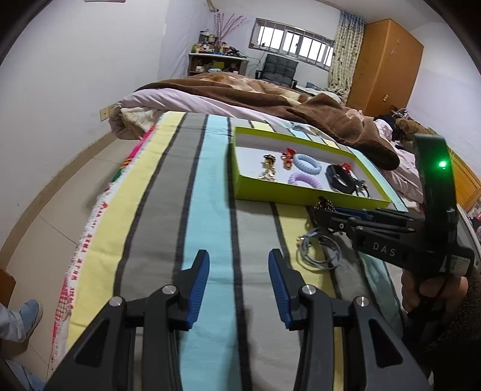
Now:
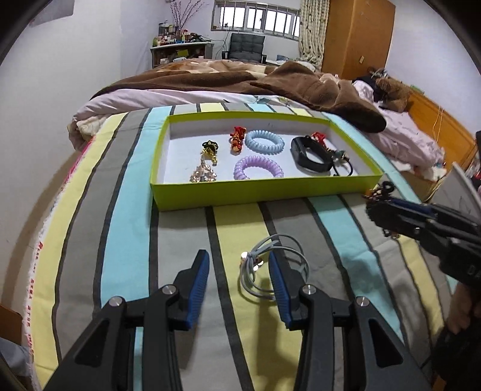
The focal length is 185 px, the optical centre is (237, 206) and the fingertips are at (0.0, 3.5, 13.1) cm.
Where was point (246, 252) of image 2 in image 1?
[302, 235]
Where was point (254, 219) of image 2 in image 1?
[303, 216]
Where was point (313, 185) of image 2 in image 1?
[343, 199]
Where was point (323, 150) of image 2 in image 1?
[349, 178]
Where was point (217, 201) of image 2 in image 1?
[280, 199]
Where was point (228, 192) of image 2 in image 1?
[289, 194]
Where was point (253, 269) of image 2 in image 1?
[307, 247]
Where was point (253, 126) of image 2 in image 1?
[298, 150]
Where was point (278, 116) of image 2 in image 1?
[316, 145]
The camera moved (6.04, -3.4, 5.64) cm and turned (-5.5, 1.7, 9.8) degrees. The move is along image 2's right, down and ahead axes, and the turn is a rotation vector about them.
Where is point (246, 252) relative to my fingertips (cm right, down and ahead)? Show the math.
Same point in image 1: (302, 235)
Lens distortion: too large to triangulate
Estimated depth ≈ 14.5 cm
Right of the camera = (x - centre x) * depth / focal length = (246 - 237) * 14.5 / 185 = 0.7 cm
Down from the camera = (y - centre y) * depth / focal length = (252 - 206) * 14.5 / 185 = 3.6 cm
From the fingertips = (right, down, depth) - fingertips = (0.7, 3.6, 14.5) - (0.0, 3.5, 13.1) = (0.7, 0.1, 1.4) cm
Is that point where the fingertips would close? maybe
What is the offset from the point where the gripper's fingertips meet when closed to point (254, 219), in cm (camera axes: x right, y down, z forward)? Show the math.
Same point in image 1: (303, 216)
Lens distortion: too large to triangulate
Estimated depth ≈ 16.8 cm
Right of the camera = (x - centre x) * depth / focal length = (254 - 237) * 16.8 / 185 = 1.5 cm
Down from the camera = (y - centre y) * depth / focal length = (219 - 206) * 16.8 / 185 = 1.2 cm
From the fingertips = (right, down, depth) - fingertips = (1.5, 1.2, 16.8) - (0.0, 3.5, 13.1) = (1.5, -2.3, 3.7) cm
Is that point where the fingertips would close? no
